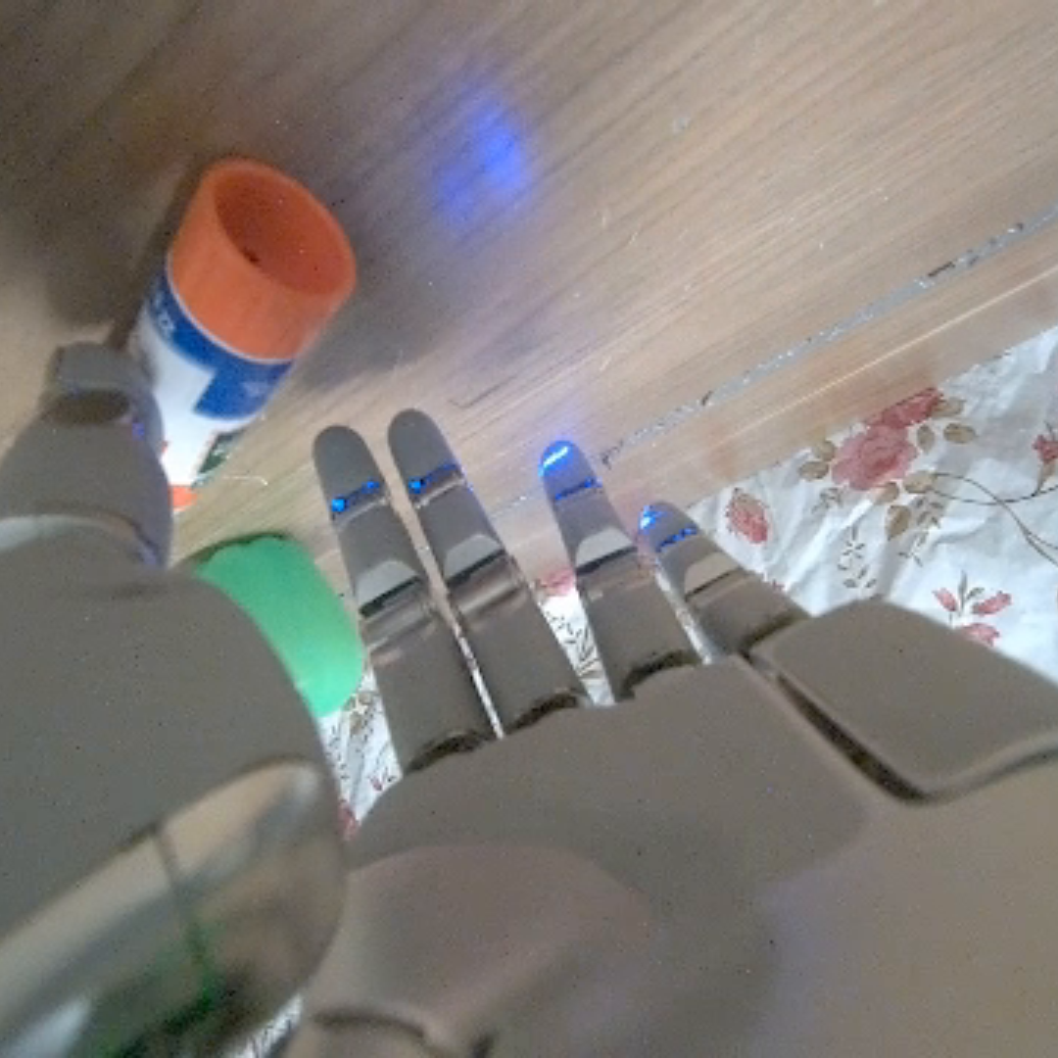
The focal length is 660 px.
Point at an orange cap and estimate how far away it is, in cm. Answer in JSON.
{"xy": [292, 251], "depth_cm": 12.1}
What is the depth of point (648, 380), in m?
0.280
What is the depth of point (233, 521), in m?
0.248
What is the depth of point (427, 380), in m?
0.208
